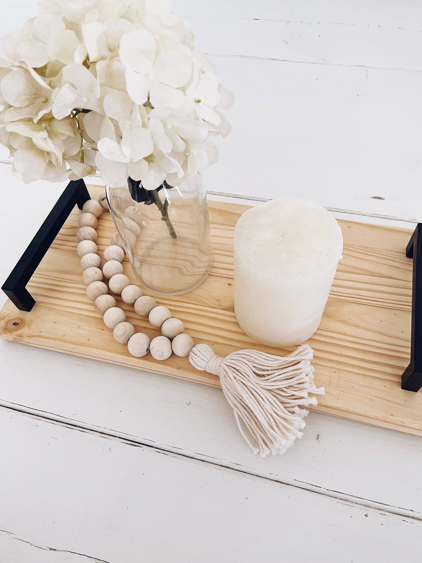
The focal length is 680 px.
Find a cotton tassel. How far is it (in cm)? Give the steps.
Location: (264, 392)
Edges: (199, 344), (302, 427)
Span in pixels = √((302 − 199)² + (427 − 344)²) = 132 px
Physical span ≈ 9.7 cm
Distance = focal length × physical span / span in pixels = 680 × 9.7 / 132 = 50.0 cm
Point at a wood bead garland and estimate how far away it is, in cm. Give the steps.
Location: (239, 372)
Edges: (77, 237), (302, 426)
Span in pixels = √((302 − 77)² + (426 − 237)²) = 294 px
Physical span ≈ 21.7 cm
Distance = focal length × physical span / span in pixels = 680 × 21.7 / 294 = 50.2 cm
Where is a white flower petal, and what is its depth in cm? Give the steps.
Location: (137, 50)
Edges: (135, 29), (140, 72)
Span in pixels = √((140 − 135)² + (72 − 29)²) = 43 px
Physical span ≈ 2.4 cm
Distance = focal length × physical span / span in pixels = 680 × 2.4 / 43 = 38.0 cm
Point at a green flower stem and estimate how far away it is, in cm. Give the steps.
Location: (164, 213)
Edges: (154, 190), (175, 238)
Span in pixels = √((175 − 154)² + (238 − 190)²) = 52 px
Physical span ≈ 4.0 cm
Distance = focal length × physical span / span in pixels = 680 × 4.0 / 52 = 52.3 cm
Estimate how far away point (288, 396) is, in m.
0.501
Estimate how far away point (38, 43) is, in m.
0.396
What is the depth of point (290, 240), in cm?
46.1
